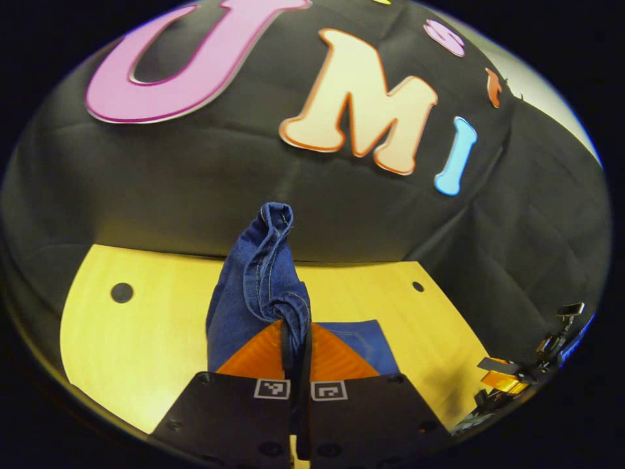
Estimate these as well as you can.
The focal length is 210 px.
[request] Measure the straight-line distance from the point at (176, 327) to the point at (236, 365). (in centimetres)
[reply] approx. 27.1 cm
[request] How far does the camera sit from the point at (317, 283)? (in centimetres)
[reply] approx. 48.9 cm
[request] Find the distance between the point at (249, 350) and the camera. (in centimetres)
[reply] approx. 9.0 cm
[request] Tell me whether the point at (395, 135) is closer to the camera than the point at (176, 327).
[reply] no
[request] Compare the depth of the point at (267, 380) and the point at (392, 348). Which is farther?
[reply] the point at (392, 348)
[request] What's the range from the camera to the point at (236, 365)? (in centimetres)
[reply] approx. 7.5 cm
